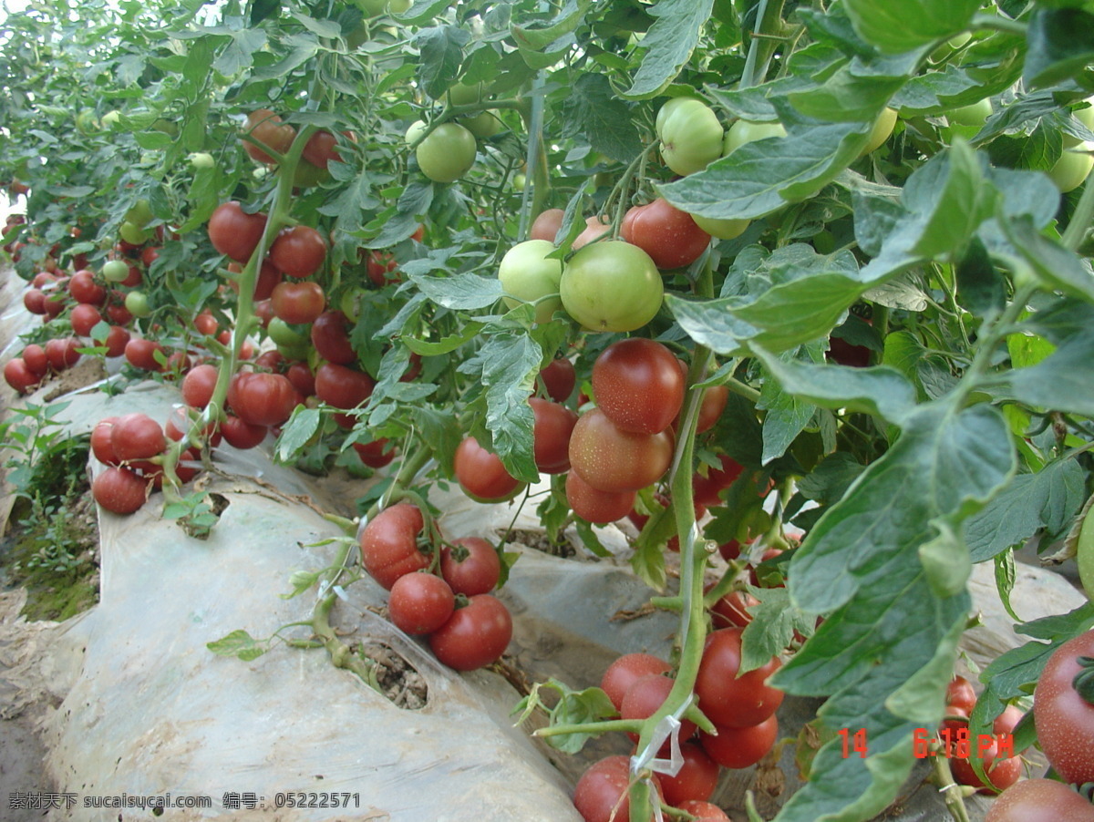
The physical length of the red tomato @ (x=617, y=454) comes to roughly 73 mm.
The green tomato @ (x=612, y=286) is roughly 65 mm across.
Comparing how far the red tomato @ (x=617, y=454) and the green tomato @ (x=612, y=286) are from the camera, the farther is the red tomato.
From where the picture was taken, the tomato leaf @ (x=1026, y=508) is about 528 mm away.
